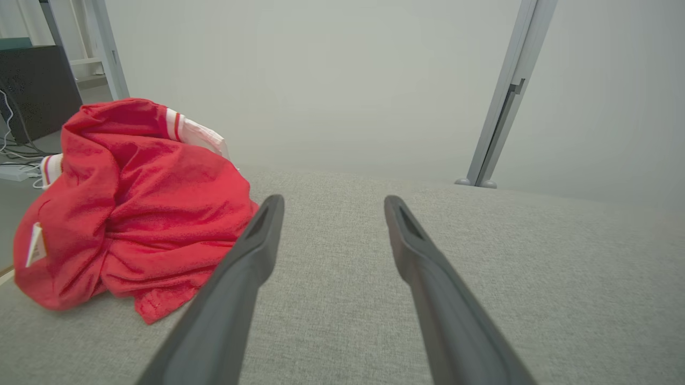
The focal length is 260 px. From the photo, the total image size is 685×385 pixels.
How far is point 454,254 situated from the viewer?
0.892 feet

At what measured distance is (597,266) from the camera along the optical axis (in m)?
0.27

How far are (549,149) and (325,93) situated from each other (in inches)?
22.60

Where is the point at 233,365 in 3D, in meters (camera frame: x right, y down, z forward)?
(-0.026, 0.042, 0.063)

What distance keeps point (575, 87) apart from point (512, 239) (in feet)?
1.67

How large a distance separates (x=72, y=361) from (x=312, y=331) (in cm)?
16.9

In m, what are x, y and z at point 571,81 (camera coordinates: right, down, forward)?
(0.506, -0.245, 0.559)

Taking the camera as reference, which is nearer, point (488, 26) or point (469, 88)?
point (488, 26)

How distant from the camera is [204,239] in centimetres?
23.7

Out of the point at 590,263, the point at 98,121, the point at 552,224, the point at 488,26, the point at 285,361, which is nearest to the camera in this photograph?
the point at 285,361

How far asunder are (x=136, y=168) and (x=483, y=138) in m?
0.69

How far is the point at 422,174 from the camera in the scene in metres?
0.72

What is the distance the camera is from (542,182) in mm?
687

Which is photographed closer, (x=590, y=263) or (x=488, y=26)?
(x=590, y=263)

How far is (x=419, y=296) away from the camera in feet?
0.23

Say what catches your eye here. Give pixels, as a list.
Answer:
- dark cabinet (33, 91)

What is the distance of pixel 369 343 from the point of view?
0.636 ft

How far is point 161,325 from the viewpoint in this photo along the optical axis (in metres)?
0.20
